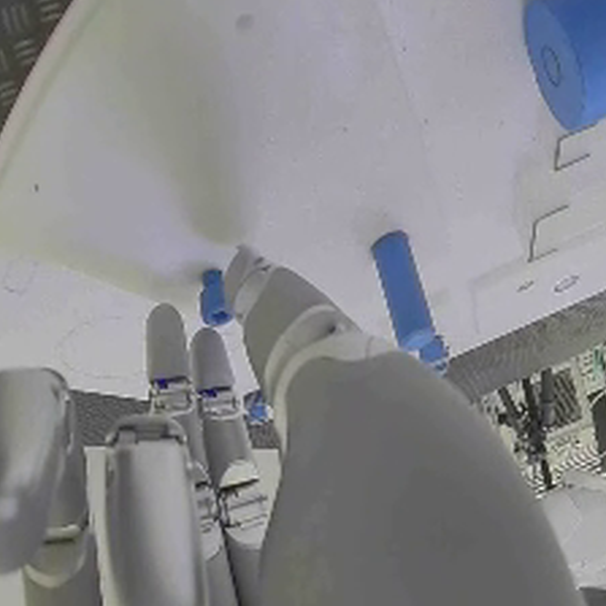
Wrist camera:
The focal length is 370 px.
Q: Which one is more in the foreground, the surface at <166, 147> or the surface at <120, 290>?
A: the surface at <166, 147>
Q: How far away from the viewer does the surface at <174, 36> sit?
A: 77 mm
Q: the surface at <488, 258> further than 93 mm from cam
A: yes
Q: What's the z-distance of the surface at <558, 190> from the camera?
A: 139 mm
Q: i need the depth for the surface at <555, 239>
A: 165 mm
Q: how far away is the surface at <426, 231> from the camera in this shot
A: 167 mm
Q: Not the pixel distance, the real one: how far is the surface at <558, 190> from the surface at <166, 147>?
A: 154 mm
Q: Distance between the surface at <174, 36> and the surface at <488, 258> please
A: 186 mm
